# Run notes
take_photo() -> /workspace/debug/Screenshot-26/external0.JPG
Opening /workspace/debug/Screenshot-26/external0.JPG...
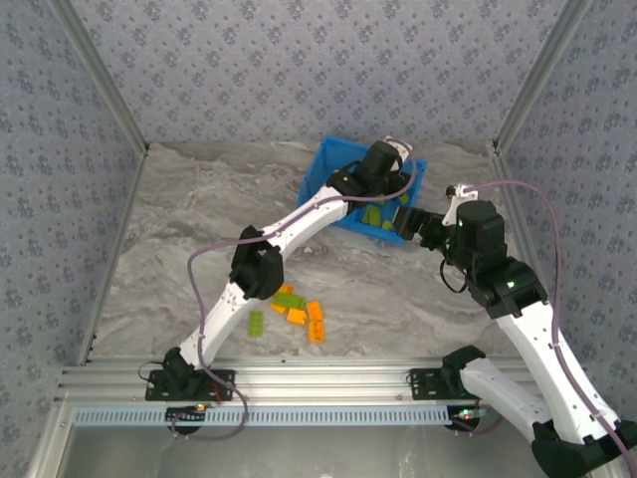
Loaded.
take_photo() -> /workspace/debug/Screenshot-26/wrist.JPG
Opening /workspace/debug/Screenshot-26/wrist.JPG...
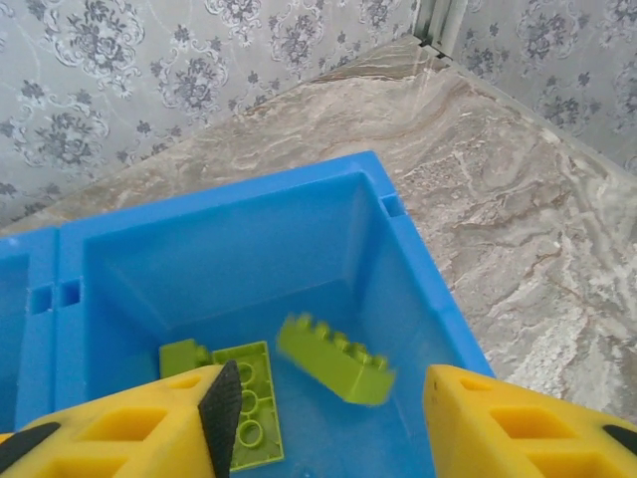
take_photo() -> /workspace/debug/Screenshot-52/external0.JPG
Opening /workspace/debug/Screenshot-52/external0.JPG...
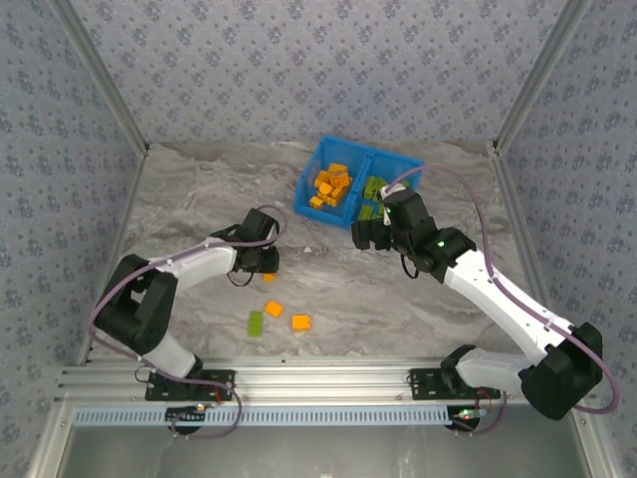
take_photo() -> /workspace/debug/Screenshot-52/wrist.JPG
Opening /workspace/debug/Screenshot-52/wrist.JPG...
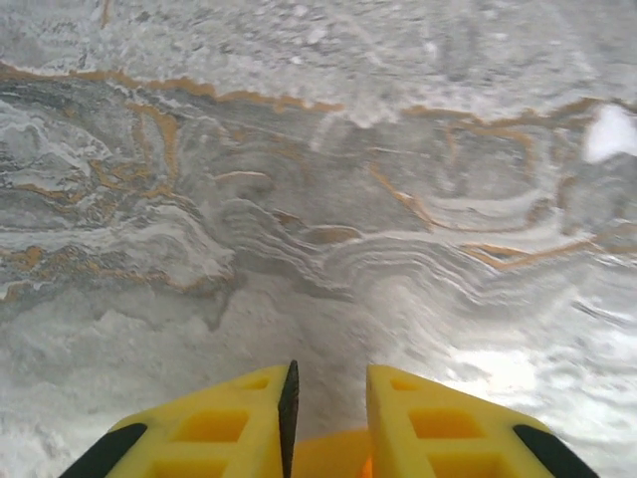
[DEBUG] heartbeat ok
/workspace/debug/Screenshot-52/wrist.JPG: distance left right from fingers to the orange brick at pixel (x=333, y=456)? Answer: right 0.2 cm
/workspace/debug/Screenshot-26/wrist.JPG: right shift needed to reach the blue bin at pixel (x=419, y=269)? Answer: yes
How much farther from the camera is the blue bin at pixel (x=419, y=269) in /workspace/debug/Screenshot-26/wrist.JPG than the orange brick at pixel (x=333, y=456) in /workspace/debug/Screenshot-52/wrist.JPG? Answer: 4.7 cm
